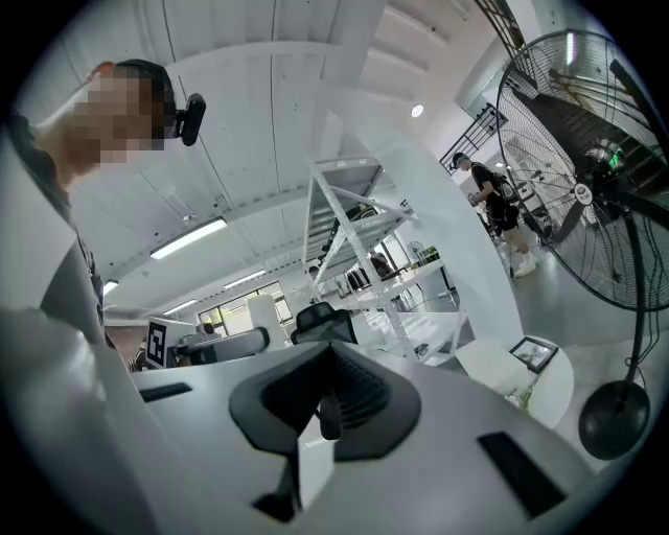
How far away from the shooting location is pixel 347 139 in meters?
1.743

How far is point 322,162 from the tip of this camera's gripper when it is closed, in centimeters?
104.7

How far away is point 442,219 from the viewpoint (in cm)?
72.5

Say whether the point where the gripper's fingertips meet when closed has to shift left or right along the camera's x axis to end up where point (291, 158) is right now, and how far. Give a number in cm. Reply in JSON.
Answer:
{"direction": "left", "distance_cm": 55.9}

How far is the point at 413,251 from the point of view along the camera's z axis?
5.512 metres

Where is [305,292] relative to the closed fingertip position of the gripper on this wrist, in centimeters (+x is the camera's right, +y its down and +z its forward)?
(-92.0, 89.1, 481.3)

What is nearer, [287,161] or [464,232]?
[464,232]

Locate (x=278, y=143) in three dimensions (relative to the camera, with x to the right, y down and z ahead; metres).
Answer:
(-0.647, -1.368, 1.503)

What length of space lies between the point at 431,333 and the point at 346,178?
4.083 ft

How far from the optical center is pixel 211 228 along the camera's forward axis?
167.6 centimetres

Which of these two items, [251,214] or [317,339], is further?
[251,214]

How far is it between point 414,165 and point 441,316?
1.070m

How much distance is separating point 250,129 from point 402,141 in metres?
1.456

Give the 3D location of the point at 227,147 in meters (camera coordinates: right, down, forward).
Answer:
(-1.114, -1.191, 1.228)

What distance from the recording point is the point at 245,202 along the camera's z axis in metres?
2.075

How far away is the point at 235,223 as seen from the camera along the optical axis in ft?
6.945

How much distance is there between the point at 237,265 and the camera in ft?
11.771

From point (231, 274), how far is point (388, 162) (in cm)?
400.1

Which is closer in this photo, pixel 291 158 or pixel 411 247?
pixel 291 158

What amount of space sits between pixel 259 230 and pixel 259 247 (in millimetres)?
698

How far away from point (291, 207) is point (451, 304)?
10.038 feet

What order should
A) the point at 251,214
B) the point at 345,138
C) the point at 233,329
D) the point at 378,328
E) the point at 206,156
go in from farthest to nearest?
the point at 233,329, the point at 251,214, the point at 345,138, the point at 206,156, the point at 378,328

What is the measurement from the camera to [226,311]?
14.240ft

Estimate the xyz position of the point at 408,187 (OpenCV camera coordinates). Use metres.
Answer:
(0.436, -0.446, 0.836)

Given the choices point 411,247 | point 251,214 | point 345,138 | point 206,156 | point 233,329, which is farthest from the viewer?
point 411,247

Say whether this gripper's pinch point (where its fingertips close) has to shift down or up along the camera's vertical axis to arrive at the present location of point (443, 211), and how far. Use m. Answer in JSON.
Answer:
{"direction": "up", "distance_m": 0.318}

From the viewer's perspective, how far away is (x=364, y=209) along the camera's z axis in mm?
1129
